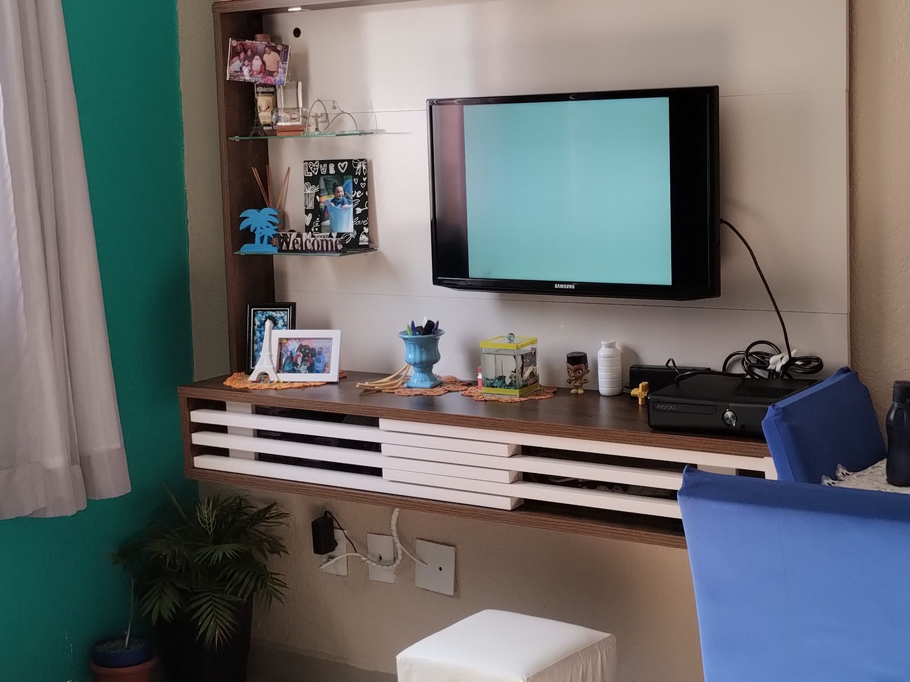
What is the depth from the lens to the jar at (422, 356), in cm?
359.2
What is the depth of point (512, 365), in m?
3.41
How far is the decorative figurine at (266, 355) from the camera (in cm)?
371.4
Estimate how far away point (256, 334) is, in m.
3.83
